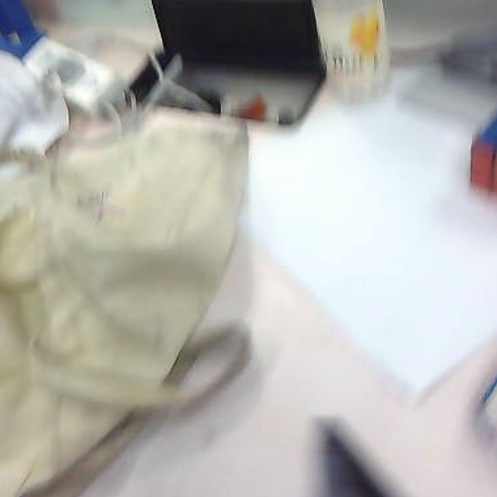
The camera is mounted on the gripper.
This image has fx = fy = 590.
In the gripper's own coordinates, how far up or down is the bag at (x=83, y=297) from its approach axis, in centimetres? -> 26.9 cm down.
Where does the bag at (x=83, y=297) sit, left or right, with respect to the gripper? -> Left.
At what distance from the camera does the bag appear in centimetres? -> About 51.8 cm.
